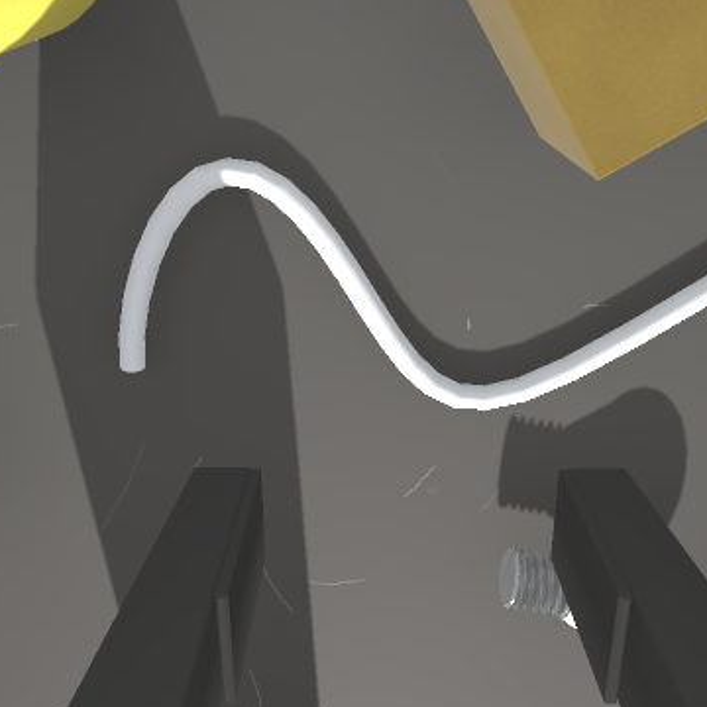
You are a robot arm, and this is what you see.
Tell me how far into the scene the spot at 692,535 sits, measured from the camera. [centimeters] Tell me briefly. Estimated at 21.9 cm.
For this image, determine the depth of the spot at 311,228. [centimeters] Answer in a sentence. The spot at 311,228 sits about 17.4 cm away.
Where along the depth axis is the spot at 236,99, counting from the camera in centimeters? Tell me briefly. Roughly 16.7 cm.
Tell me the distance from the viewpoint to the spot at 213,154. [centimeters] Answer in a sentence. The camera is 17.3 cm from the spot at 213,154.
